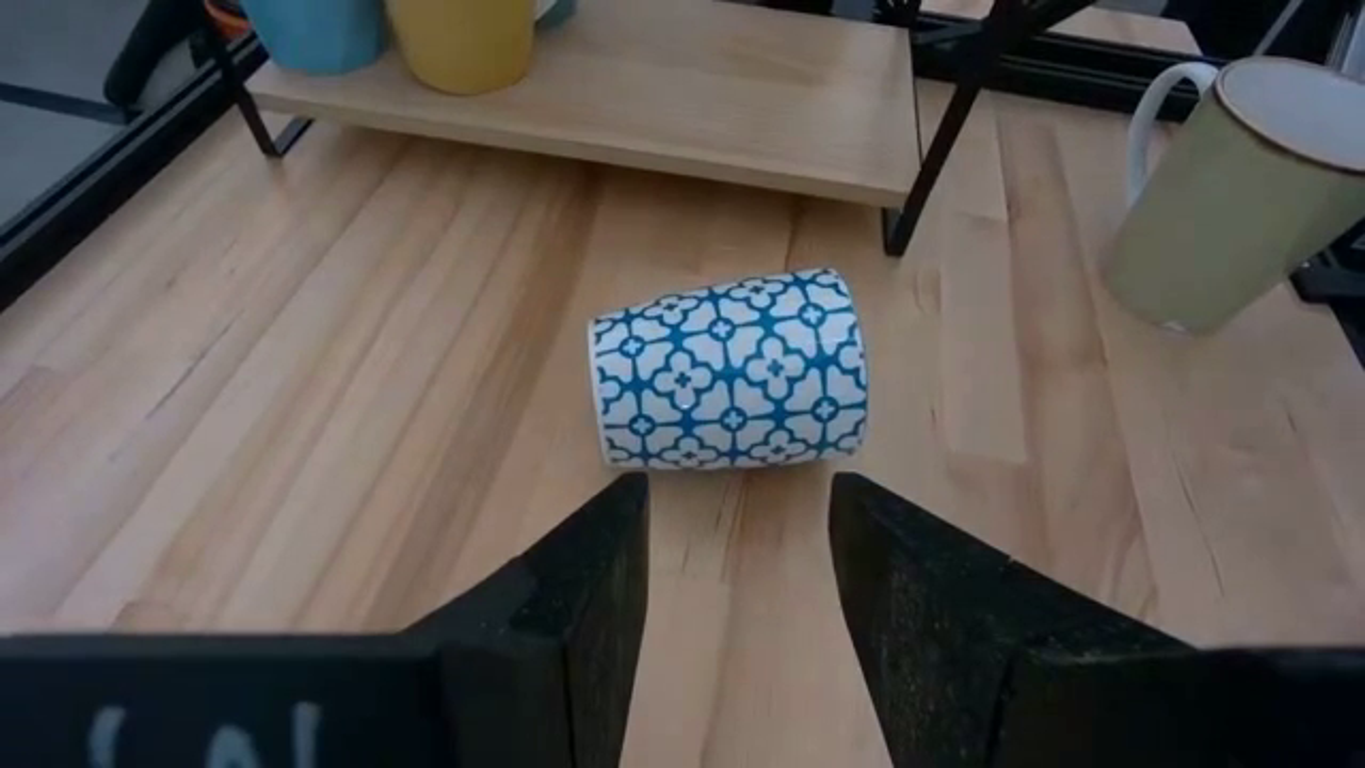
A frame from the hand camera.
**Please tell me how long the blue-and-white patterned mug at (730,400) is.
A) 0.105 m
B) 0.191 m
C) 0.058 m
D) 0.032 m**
A) 0.105 m

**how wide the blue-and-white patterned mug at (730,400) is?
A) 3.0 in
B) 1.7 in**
A) 3.0 in

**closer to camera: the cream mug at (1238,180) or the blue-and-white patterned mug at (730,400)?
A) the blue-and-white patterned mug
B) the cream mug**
A) the blue-and-white patterned mug

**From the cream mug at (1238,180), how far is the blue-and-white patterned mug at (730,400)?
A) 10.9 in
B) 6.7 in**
A) 10.9 in

